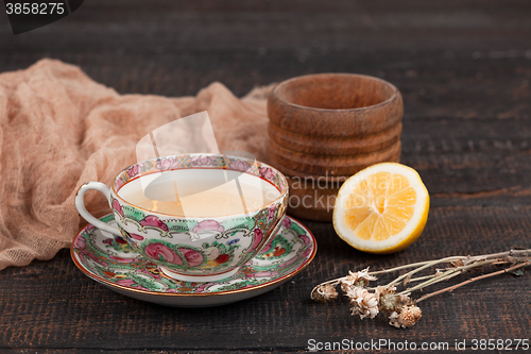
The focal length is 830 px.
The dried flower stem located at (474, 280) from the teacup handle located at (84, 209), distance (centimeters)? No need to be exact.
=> That's roughly 24 centimeters.
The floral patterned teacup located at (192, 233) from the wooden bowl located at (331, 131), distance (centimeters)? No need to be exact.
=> That's roughly 15 centimeters.
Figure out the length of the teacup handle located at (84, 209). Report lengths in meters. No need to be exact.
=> Somewhere around 0.03 meters.
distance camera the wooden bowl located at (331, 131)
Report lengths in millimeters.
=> That's 559 millimeters.
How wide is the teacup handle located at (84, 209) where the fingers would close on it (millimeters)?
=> That'd be about 19 millimeters.
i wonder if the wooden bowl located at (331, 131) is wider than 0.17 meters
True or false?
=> false
